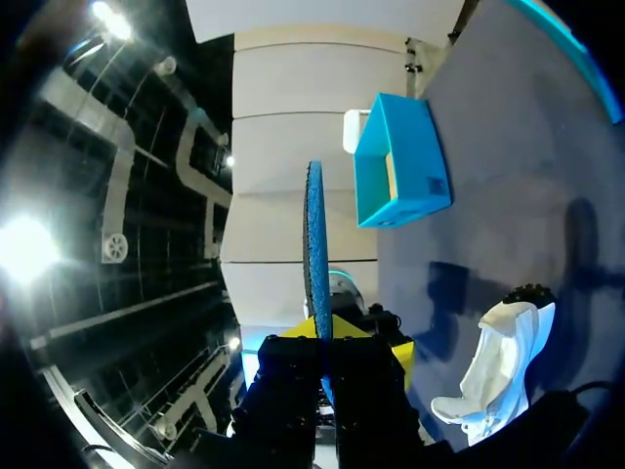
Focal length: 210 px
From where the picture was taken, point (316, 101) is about 65.0in away.
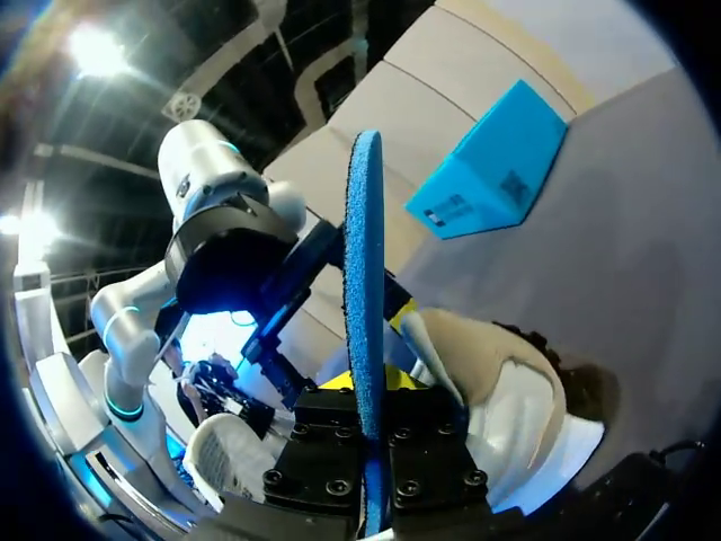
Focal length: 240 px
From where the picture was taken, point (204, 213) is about 4.0in away.
